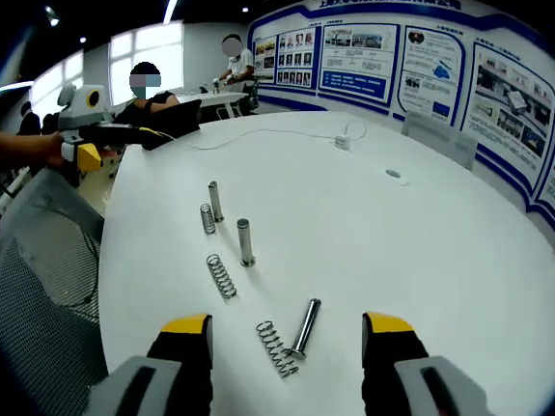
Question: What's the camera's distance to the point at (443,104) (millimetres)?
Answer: Around 1250 millimetres.

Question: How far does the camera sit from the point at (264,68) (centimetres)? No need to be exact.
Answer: Estimated at 342 centimetres.

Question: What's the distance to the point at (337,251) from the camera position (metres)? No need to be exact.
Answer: Estimated at 0.23 metres.

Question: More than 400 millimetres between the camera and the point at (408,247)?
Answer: No.

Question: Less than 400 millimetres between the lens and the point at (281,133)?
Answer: No.

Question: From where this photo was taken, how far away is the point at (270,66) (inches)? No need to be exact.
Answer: It's roughly 127 inches from the lens.

